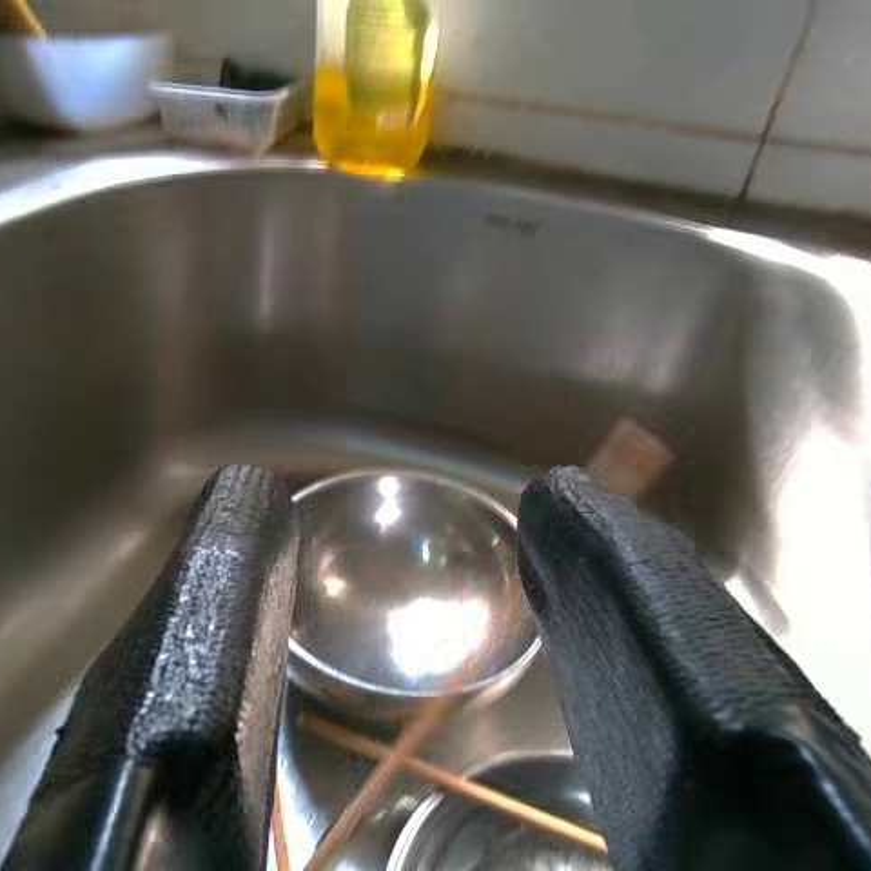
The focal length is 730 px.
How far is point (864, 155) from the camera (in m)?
0.384
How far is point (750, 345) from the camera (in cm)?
36.7
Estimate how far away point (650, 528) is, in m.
0.080
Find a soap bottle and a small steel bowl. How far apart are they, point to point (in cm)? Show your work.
Soap bottle: at (376, 44), depth ≈ 38.5 cm
Small steel bowl: at (412, 599), depth ≈ 37.7 cm
Difference in the image plane ≈ 29.1 cm
Depth difference = 38.5 − 37.7 = 0.8 cm
Total distance = √(difference in the image plane² + depth difference²) = √(29.1² + 0.8²) = 29.1 cm
